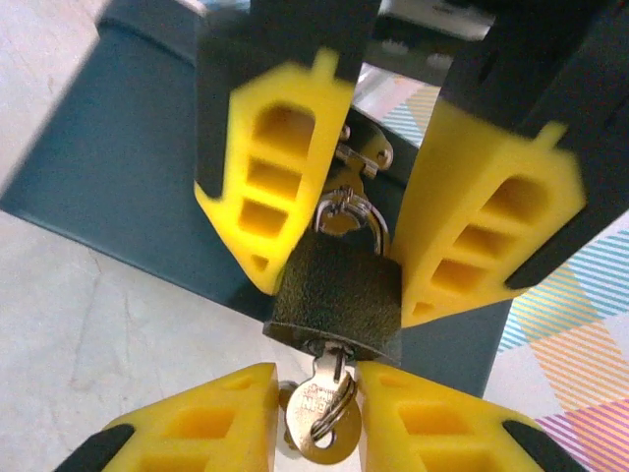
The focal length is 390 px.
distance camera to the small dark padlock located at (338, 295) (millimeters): 87
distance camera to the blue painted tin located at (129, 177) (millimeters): 108
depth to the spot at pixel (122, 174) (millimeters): 107
